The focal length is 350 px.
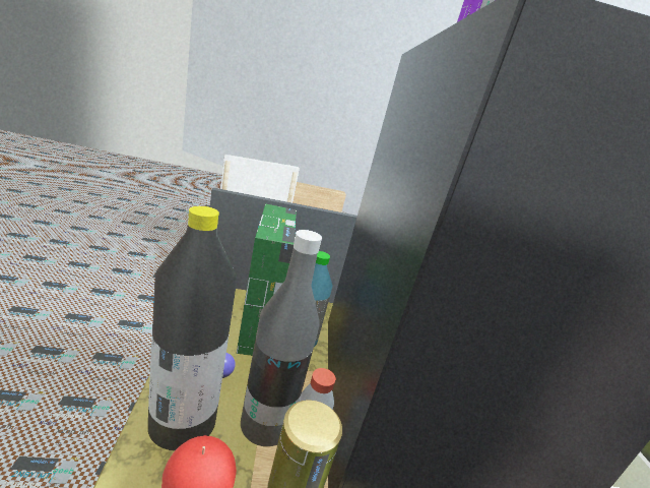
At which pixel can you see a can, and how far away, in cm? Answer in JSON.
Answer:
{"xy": [306, 446], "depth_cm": 36.3}

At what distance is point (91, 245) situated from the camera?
2.384m

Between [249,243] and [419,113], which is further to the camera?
[249,243]

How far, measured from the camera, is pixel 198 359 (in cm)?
40.0

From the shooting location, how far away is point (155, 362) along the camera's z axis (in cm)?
40.7

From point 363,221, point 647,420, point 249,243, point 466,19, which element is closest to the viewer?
point 466,19

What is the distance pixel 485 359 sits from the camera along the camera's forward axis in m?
0.326

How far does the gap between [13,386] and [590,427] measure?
5.863 feet

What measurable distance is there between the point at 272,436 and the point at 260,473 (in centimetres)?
4.3

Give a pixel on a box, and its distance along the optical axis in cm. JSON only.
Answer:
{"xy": [266, 268], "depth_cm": 56.8}

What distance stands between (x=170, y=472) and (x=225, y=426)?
0.130 m

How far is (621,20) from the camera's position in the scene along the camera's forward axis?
0.223m

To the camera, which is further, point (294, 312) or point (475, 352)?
point (294, 312)

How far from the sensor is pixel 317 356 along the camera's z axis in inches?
26.52

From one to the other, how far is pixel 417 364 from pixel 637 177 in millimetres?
227

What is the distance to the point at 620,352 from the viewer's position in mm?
322

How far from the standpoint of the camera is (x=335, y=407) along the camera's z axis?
1.671 ft

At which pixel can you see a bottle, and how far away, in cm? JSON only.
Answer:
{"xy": [282, 347], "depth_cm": 41.8}

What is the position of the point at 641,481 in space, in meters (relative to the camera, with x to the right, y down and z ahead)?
(0.417, 0.312, 0.465)

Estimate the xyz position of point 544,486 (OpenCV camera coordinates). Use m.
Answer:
(0.244, 0.269, 0.393)
